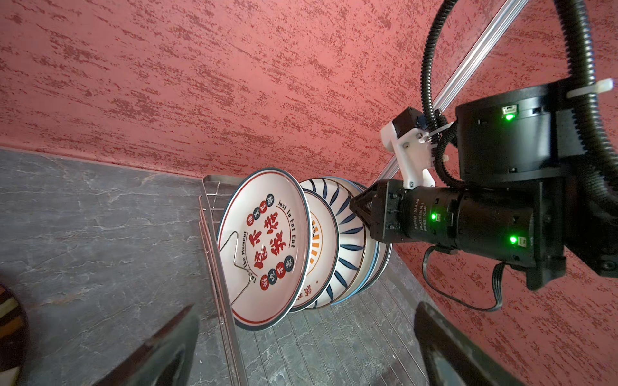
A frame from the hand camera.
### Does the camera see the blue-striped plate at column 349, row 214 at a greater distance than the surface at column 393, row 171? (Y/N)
N.

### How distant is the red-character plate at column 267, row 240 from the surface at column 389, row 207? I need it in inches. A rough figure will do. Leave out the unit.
7

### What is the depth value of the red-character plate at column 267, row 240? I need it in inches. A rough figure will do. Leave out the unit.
12

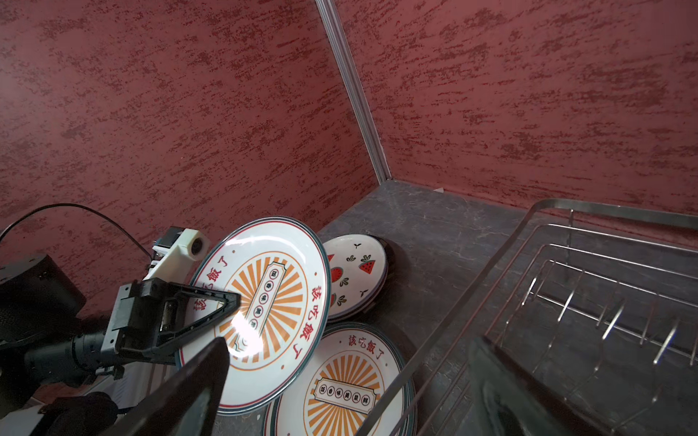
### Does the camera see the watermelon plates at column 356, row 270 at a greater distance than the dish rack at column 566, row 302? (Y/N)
Y.

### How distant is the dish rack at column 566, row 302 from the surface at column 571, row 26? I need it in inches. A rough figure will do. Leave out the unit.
13

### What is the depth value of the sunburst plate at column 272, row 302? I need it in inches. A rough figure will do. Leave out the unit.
10

